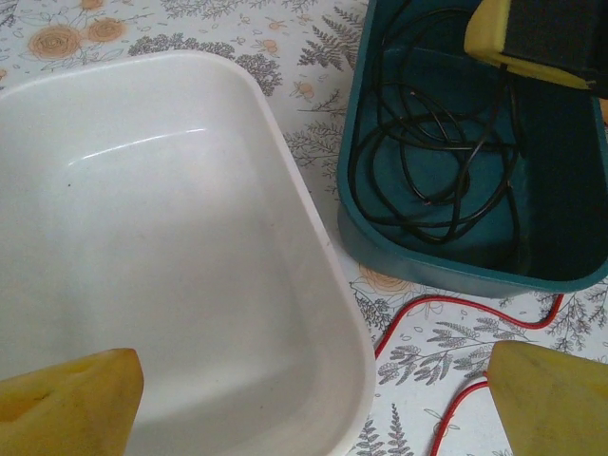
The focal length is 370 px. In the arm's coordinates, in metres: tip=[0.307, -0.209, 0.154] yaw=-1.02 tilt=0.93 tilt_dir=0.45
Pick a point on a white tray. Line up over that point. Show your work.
White tray: at (314, 247)
Going straight down, the gripper lands at: (284, 392)
Error right in the image ≈ 0.012 m
Error up in the image ≈ 0.067 m
Image right, in the arm's axes = (cos(yaw), sin(yaw)) = (cos(-1.02), sin(-1.02)) = (0.523, -0.852)
Image up, in the arm's axes = (-sin(yaw), cos(yaw)) = (0.852, 0.523)
Move = error right × image right + error up × image up = 0.012 × (0.523, -0.852) + 0.067 × (0.852, 0.523) = (0.063, 0.025) m
New position = tip + move = (0.307, -0.209) + (0.063, 0.025) = (0.370, -0.184) m
Distance to move = √(0.063² + 0.025²) = 0.068 m
Lined up before moving (within 0.02 m)? 0.068 ≥ 0.02, so no
